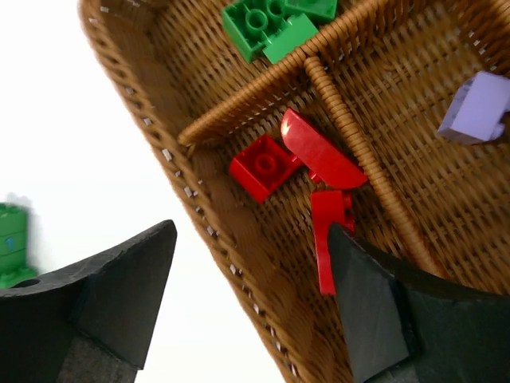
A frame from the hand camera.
**Question:** For someone behind the camera facing the same way, is the lilac lego located at (472, 121) on their right-hand side?
**Answer:** yes

**Question:** In a frame centered on the lilac lego located at (472, 121) with image x pointing right, is the x coordinate of the red lego located at (260, 167) positive or negative?
**Answer:** negative

